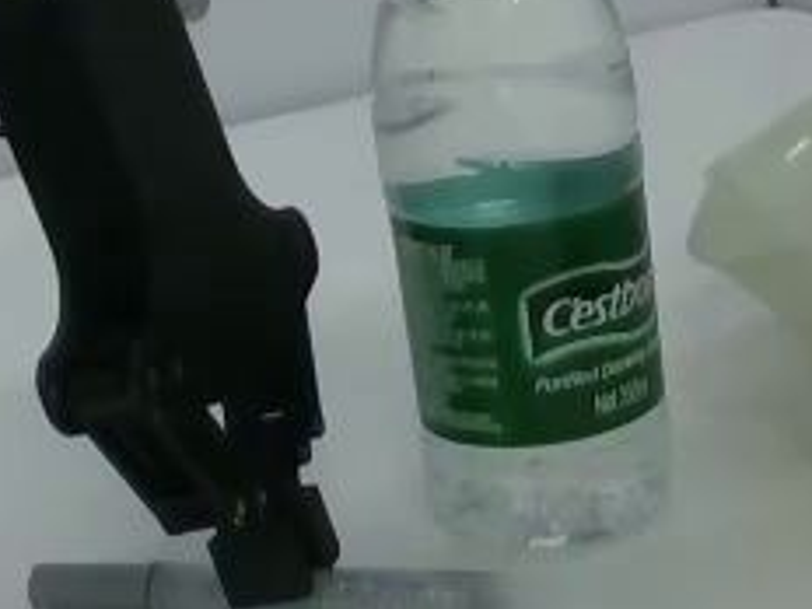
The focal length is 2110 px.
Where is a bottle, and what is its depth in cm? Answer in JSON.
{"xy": [505, 71], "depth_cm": 45.6}
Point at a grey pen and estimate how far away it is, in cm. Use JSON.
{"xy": [155, 596], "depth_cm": 49.4}
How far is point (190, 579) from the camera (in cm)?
49.5
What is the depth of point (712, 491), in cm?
51.4
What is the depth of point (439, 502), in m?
0.510
